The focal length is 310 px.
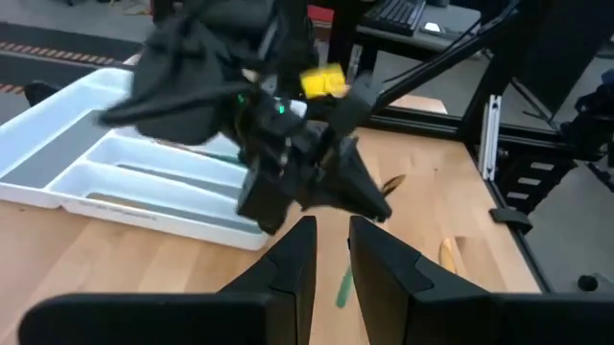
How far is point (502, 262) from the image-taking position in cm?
41.0

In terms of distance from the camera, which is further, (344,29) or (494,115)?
(344,29)

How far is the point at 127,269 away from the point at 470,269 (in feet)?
1.342

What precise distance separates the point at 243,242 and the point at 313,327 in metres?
0.119

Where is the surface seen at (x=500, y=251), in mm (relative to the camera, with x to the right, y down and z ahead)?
(262, 104, 424)

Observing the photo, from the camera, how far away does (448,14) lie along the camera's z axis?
106.1cm

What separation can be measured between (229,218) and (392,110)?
411 mm

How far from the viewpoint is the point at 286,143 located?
0.776ft

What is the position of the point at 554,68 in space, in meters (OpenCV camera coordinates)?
(1.851, -0.809, 2.317)

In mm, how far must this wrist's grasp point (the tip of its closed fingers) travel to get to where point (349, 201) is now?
177

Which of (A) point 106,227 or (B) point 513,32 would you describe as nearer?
(A) point 106,227

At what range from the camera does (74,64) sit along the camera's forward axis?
7.567ft

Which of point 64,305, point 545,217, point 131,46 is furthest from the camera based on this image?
point 131,46

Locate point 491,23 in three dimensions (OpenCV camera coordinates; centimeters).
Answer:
(29.1, -24.4, 49.2)

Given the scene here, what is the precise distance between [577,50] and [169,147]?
2822mm

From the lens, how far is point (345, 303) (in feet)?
1.117

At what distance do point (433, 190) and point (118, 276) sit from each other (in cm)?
44.6

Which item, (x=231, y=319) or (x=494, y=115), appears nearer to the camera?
(x=231, y=319)

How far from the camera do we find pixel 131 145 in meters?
0.423

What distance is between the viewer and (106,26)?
2.842 metres

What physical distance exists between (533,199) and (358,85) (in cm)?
65.9

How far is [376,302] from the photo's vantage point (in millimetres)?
84

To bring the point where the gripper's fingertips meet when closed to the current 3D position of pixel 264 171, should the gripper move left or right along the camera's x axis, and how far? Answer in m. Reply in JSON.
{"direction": "left", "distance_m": 0.042}

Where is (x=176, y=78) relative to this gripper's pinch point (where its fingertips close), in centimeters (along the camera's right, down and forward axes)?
(-9.3, -8.0, 8.3)

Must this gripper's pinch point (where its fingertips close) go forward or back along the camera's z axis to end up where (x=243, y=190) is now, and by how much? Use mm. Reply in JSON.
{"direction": "forward", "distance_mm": 134}

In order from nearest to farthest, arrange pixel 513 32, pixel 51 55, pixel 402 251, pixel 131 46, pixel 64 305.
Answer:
pixel 64 305 → pixel 402 251 → pixel 513 32 → pixel 51 55 → pixel 131 46

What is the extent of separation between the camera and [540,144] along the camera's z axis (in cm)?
61.9
